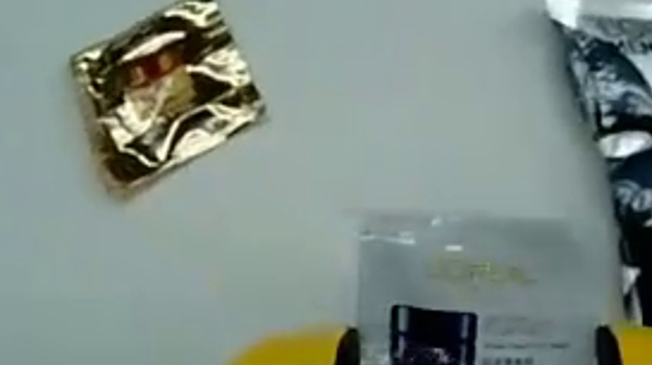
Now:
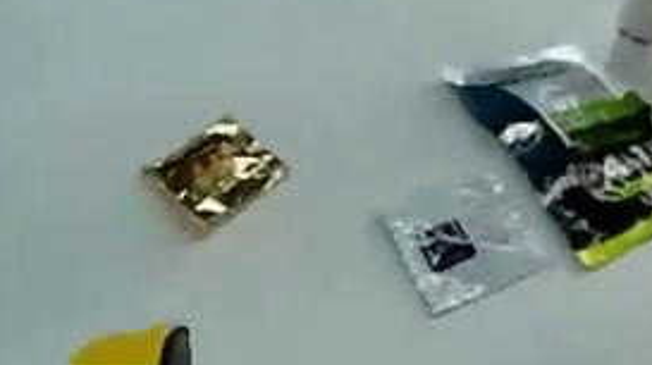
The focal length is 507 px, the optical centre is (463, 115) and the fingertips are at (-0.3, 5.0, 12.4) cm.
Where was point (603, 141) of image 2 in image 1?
out of view
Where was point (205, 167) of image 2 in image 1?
[149, 76]
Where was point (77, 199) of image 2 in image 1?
out of view
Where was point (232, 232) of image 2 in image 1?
[162, 196]
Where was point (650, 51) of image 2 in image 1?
out of view
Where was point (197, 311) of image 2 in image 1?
[82, 315]
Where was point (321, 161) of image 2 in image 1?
[316, 104]
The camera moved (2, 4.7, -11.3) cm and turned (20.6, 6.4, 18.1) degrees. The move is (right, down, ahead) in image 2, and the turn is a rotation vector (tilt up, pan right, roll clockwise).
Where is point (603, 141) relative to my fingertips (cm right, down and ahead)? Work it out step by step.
Same point in image 1: out of view, so can't triangulate
Depth by eye ≈ 28.6 cm
Right of the camera ≈ 8.1 cm
Down from the camera ≈ 1.5 cm
Offset = (right, down, depth) - fingertips = (8.1, 1.5, 28.6) - (-0.3, 5.0, 12.4) = (8.4, -3.5, 16.2) cm
Between the fingers? no
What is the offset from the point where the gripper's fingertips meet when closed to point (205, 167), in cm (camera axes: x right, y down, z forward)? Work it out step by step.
Same point in image 1: (149, 76)
Lens distortion: noticeable, but triangulation still works here
With the camera's turn undone = (149, 76) rotated by (-20.6, -6.4, -18.1) degrees = (71, 394)
Disparity in y = 394 - 167 = 227 px
Pixels from centre = 394 - 115 = 279 px
Depth = (focal length * move down - pixels from centre * move ahead) / disparity = (507 * 4.7 - 279 * (-11.3)) / 227 = (2382.9 - (-3152.7)) / 227 = 5535.6 / 227 = 24.4 cm
Right of the camera ≈ -13.8 cm
Down from the camera ≈ 2.8 cm
Offset = (right, down, depth) - fingertips = (-13.8, 2.8, 24.4) - (-0.3, 5.0, 12.4) = (-13.5, -2.2, 12.0) cm
Between the fingers? no
